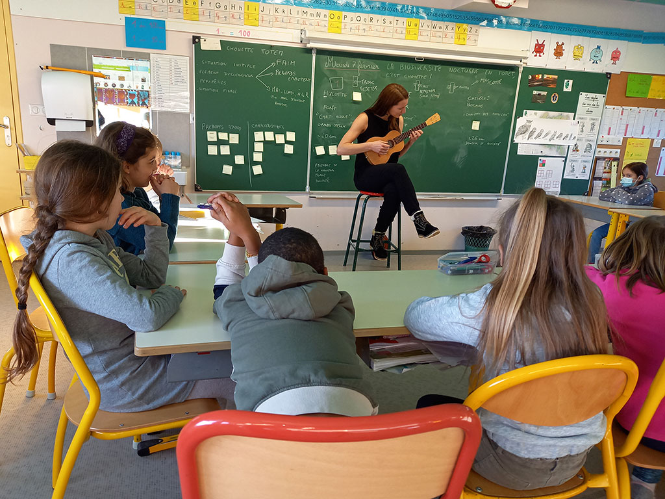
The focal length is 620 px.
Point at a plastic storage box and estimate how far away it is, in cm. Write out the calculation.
Pixel: (469, 268)
Edge pixels: (437, 266), (496, 261)
Apparent size = sqrt((496 - 437)^2 + (266 - 261)^2) = 59 px
True size ≈ 23.8 cm
Depth = focal length * true size / apparent size = 620 * 23.8 / 59 = 250.1 cm
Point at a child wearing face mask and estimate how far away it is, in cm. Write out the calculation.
Pixel: (625, 195)
Edge pixels: (588, 261), (645, 163)
Apparent size = sqrt((645 - 588)^2 + (261 - 163)^2) = 113 px
True size ≈ 84.5 cm
Depth = focal length * true size / apparent size = 620 * 84.5 / 113 = 463.6 cm
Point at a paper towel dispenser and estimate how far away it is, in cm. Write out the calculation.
Pixel: (67, 99)
Edge pixels: (54, 71), (83, 129)
Apparent size = sqrt((83 - 54)^2 + (129 - 71)^2) = 65 px
True size ≈ 43.9 cm
Depth = focal length * true size / apparent size = 620 * 43.9 / 65 = 418.7 cm
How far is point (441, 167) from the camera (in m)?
5.131
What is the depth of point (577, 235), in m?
1.767
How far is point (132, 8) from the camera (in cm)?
423.5
